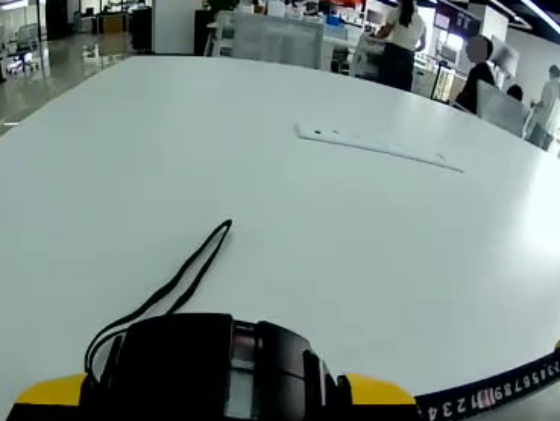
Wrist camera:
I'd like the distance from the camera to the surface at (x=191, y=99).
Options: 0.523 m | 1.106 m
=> 0.523 m
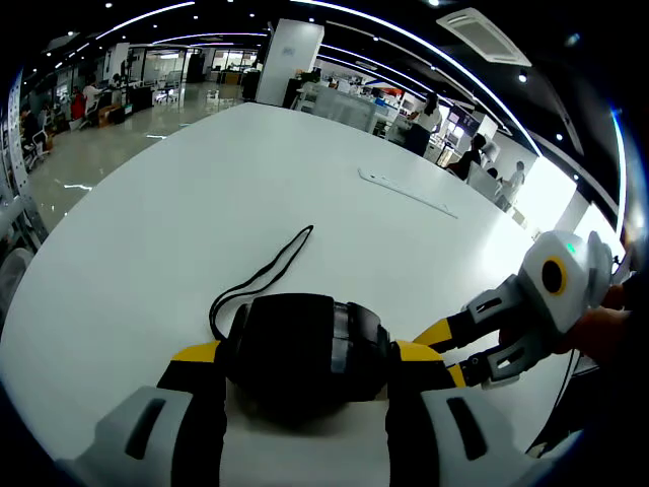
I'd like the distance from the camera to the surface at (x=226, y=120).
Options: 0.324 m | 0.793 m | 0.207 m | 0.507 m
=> 0.507 m
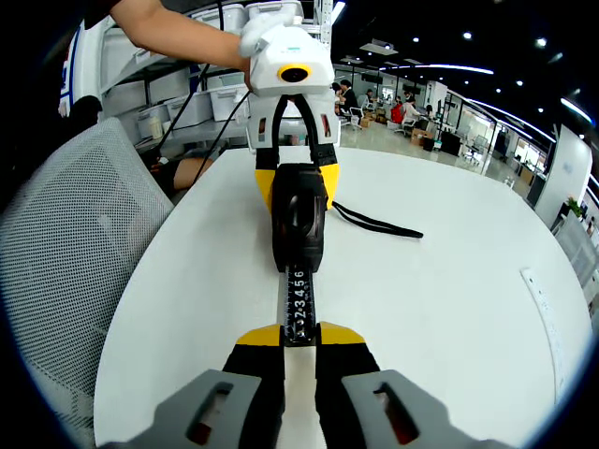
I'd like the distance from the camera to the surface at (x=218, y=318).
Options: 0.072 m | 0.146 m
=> 0.146 m
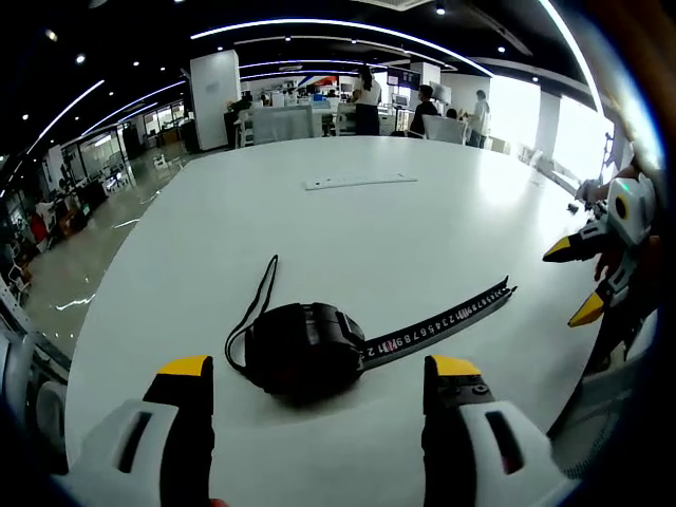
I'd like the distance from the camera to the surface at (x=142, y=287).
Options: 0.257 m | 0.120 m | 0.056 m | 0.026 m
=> 0.257 m
